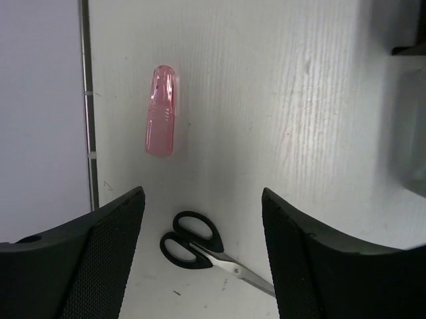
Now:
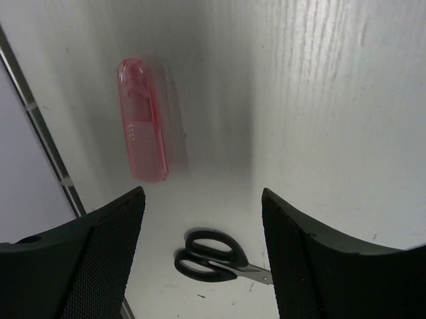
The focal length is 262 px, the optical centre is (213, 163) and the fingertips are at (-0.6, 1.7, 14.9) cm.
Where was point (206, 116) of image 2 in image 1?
[206, 112]
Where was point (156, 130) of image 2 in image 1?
[170, 117]
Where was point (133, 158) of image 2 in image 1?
[149, 134]
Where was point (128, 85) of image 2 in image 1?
[159, 81]
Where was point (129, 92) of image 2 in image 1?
[158, 85]
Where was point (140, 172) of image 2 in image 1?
[152, 147]
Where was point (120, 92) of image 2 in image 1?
[152, 86]
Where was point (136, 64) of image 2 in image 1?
[167, 69]
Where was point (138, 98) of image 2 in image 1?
[163, 90]
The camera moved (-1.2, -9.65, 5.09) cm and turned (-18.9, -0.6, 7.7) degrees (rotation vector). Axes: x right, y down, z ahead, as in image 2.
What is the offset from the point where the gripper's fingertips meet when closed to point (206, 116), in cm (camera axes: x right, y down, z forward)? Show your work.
Match in image 1: (206, 112)
Lens distortion: small
Corrected for the turn = (206, 112) rotated by (18.9, 0.6, -7.7) degrees = (194, 14)
Disparity in y = 14 - 116 = -102 px
Pixels from centre = 14 - 163 = -149 px
Depth = (focal length × move down - pixels from centre × move ahead) / disparity = (262 × (-9.65) - (-149) × 5.09) / (-102) = (-2528.3 - (-758.41)) / (-102) = -1769.89 / (-102) = 17.4 cm
Right of the camera = (x - centre x) × depth / focal length = (206 - 213) × 17.4 / 262 = -0.5 cm
Down from the camera = (y - centre y) × depth / focal length = (116 - 163) × 17.4 / 262 = -3.1 cm
Offset = (right, down, depth) - fingertips = (-0.5, -3.1, 17.4) - (-0.6, 1.7, 14.9) = (0.1, -4.8, 2.5) cm
Between the fingers? no
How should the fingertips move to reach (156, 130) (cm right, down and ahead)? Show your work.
Match in image 1: (170, 117)
Lens distortion: small
Corrected for the turn = (170, 117) rotated by (18.9, 0.6, -7.7) degrees = (155, 26)
Disparity in y = 26 - 130 = -104 px
Pixels from centre = 26 - 163 = -137 px
Depth = (focal length × move down - pixels from centre × move ahead) / disparity = (262 × (-9.65) - (-137) × 5.09) / (-104) = (-2528.3 - (-697.33)) / (-104) = -1830.97 / (-104) = 17.6 cm
Right of the camera = (x - centre x) × depth / focal length = (156 - 213) × 17.6 / 262 = -3.8 cm
Down from the camera = (y - centre y) × depth / focal length = (130 - 163) × 17.6 / 262 = -2.2 cm
Offset = (right, down, depth) - fingertips = (-3.8, -2.2, 17.6) - (-0.6, 1.7, 14.9) = (-3.2, -3.9, 2.7) cm
Between the fingers? no
